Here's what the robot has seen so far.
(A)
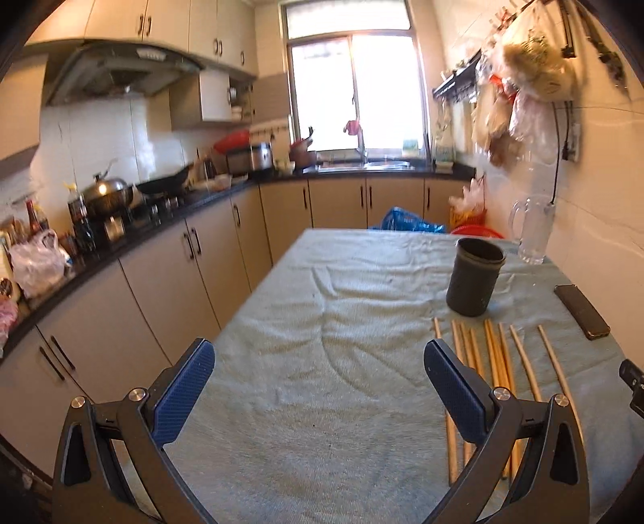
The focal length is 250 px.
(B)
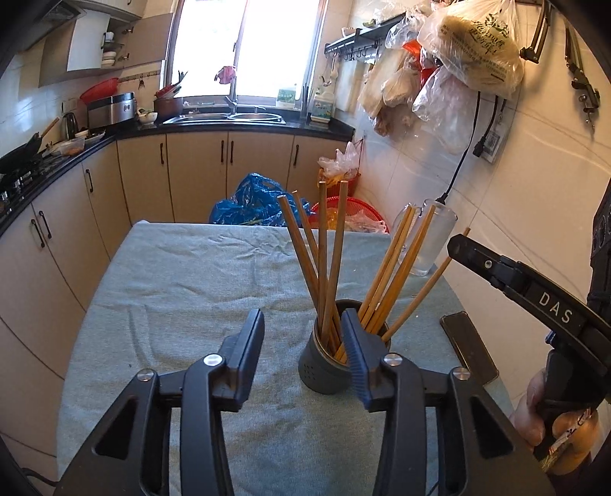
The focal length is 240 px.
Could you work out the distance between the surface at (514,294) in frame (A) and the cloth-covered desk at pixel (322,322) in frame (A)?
358 mm.
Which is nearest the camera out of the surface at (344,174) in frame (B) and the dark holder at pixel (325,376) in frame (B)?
The dark holder at pixel (325,376) in frame (B).
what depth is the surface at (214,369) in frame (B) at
72 mm.
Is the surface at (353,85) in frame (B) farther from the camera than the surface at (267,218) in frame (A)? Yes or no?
No.
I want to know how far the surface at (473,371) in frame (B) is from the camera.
286 mm.
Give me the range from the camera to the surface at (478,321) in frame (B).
479 mm.
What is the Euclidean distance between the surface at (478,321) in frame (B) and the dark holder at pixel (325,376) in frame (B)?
514 mm.
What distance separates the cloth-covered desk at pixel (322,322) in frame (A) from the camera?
352 mm.
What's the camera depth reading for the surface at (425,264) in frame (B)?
459 mm.
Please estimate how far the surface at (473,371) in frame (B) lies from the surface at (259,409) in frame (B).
345 mm.
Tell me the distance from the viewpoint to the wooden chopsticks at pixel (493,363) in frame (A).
239 mm.
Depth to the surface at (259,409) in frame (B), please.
223 mm.
